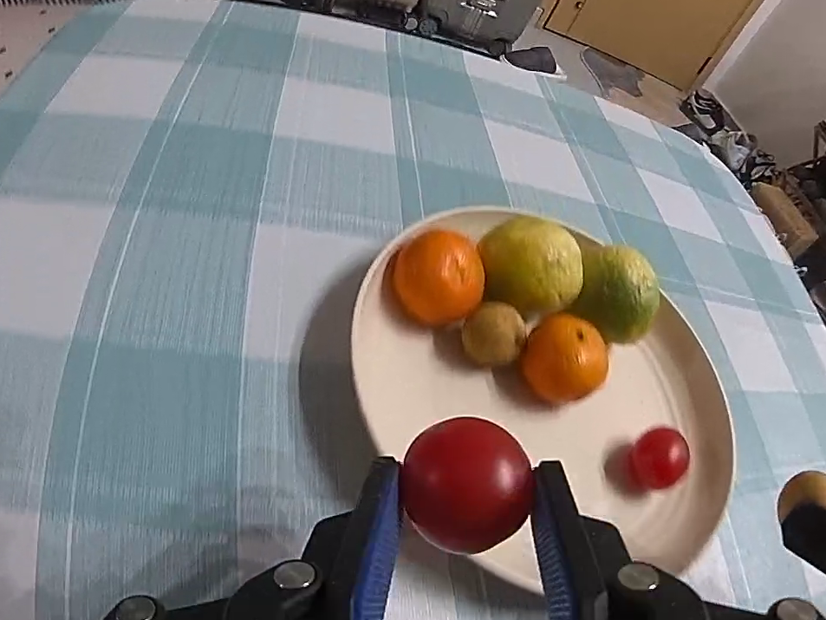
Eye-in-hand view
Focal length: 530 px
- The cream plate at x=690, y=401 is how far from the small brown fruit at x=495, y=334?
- 5.4 inches
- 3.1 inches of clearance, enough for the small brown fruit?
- Yes
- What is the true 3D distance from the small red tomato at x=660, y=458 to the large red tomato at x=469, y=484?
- 6.5 inches
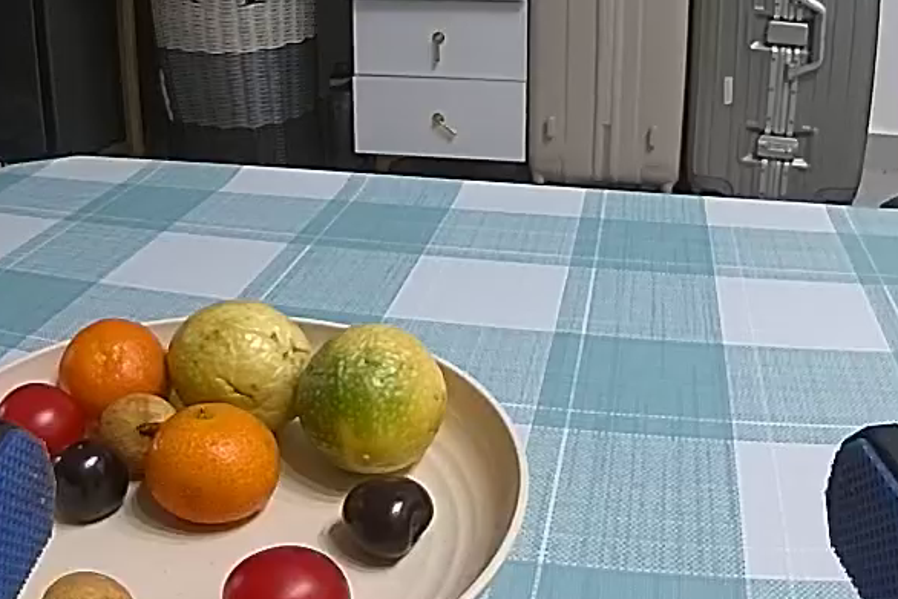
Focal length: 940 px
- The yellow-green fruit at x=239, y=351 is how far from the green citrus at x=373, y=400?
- 2.1 inches
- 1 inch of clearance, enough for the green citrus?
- No
